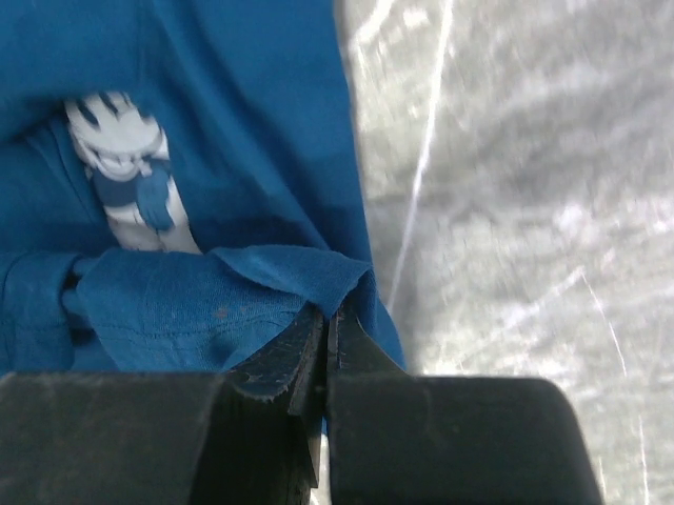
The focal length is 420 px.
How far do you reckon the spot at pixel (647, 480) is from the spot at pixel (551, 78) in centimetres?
24.0 cm
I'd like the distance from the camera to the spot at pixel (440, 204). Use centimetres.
18.8 cm
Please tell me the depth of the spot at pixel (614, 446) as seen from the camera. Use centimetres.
23.5 cm
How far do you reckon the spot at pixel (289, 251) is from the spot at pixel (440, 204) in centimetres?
7.9 cm
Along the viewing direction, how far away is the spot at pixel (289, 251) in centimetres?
14.5 cm
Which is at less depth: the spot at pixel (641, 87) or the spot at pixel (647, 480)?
the spot at pixel (641, 87)
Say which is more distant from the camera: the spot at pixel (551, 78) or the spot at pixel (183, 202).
the spot at pixel (183, 202)
